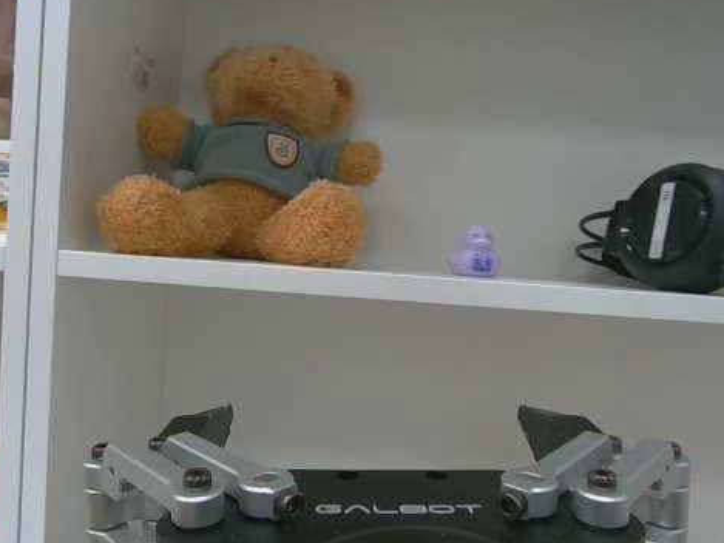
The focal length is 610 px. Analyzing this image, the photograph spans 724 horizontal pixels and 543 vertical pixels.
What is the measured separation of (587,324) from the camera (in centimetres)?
65.2

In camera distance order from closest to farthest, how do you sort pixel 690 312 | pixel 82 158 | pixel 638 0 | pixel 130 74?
1. pixel 690 312
2. pixel 82 158
3. pixel 130 74
4. pixel 638 0

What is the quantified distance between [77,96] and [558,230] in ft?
1.567

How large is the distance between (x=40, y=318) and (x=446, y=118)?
439 mm

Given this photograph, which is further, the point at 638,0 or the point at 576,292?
the point at 638,0

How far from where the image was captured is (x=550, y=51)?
646 millimetres

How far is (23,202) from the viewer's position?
0.422 metres

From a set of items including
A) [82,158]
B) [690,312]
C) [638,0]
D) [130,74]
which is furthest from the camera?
[638,0]

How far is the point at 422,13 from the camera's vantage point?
0.646 metres

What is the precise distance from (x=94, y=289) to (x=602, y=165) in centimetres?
51.8

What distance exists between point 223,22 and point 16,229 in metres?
0.344

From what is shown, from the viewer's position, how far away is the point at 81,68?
44.1cm

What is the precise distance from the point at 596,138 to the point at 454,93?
0.520 feet

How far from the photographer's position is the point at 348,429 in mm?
663

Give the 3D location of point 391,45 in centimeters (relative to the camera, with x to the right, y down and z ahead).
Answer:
(3.1, -24.2, 64.8)

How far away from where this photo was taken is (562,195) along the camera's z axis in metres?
0.651

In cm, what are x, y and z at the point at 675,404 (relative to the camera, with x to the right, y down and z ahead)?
(33.7, 14.4, 65.2)

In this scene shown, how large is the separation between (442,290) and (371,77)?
32.0cm

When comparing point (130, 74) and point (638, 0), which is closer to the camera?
point (130, 74)

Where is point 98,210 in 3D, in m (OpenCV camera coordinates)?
(-0.197, -0.045, 0.445)

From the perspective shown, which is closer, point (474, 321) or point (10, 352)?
point (10, 352)

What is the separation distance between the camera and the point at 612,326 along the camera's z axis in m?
0.651

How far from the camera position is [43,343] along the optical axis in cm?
42.5
